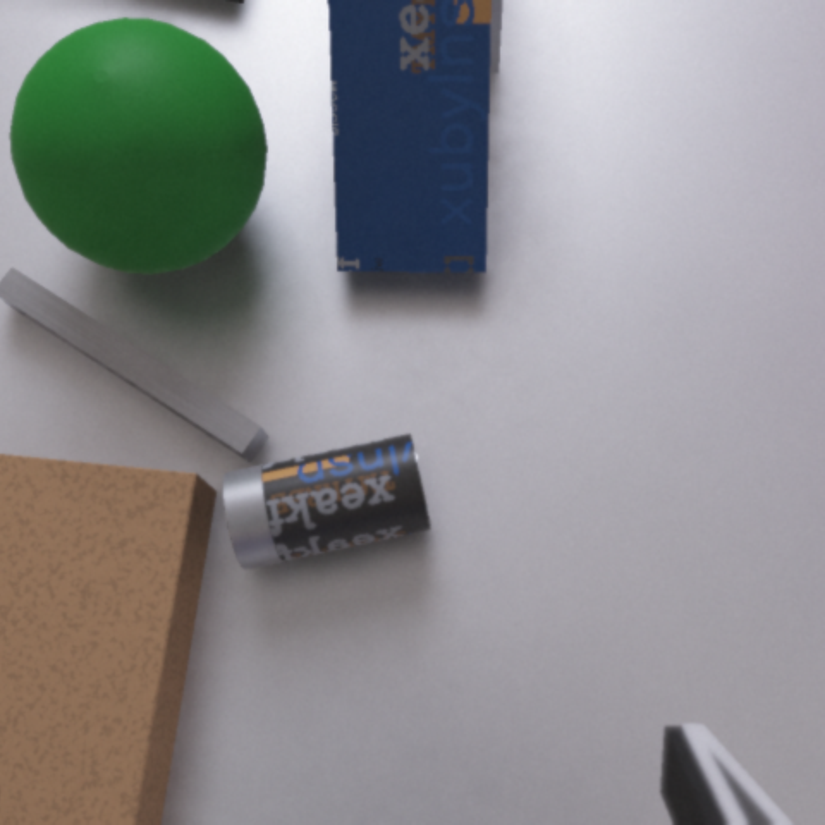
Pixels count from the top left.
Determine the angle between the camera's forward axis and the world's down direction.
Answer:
~17 degrees
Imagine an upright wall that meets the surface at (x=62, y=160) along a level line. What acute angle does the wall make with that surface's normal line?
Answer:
~37 degrees
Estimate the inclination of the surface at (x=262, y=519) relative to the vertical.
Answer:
~72 degrees
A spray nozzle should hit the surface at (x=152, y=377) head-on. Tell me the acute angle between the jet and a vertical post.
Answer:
~0 degrees
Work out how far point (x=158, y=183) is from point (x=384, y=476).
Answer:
~9.1 centimeters
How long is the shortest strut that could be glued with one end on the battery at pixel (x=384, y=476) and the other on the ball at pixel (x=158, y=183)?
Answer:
~5.7 centimeters
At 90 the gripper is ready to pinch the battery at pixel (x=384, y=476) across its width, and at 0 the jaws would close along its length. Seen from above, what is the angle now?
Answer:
~11 degrees
